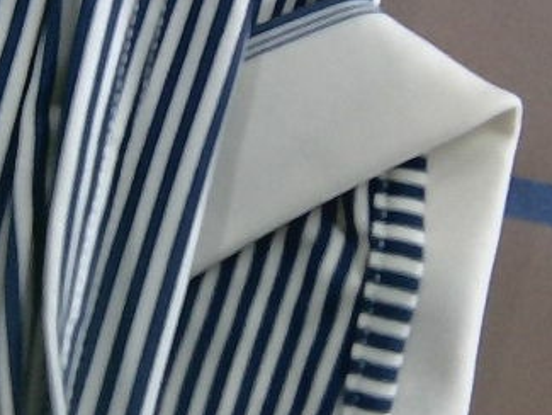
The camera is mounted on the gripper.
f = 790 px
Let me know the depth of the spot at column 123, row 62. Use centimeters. around 15.3 cm
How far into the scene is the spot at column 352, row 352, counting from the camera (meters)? around 0.170 m
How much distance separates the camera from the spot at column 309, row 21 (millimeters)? around 164 mm
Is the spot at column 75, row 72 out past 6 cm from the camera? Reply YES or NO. YES
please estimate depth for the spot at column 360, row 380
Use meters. around 0.170 m
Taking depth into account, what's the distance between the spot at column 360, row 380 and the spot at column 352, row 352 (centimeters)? around 0.6 cm
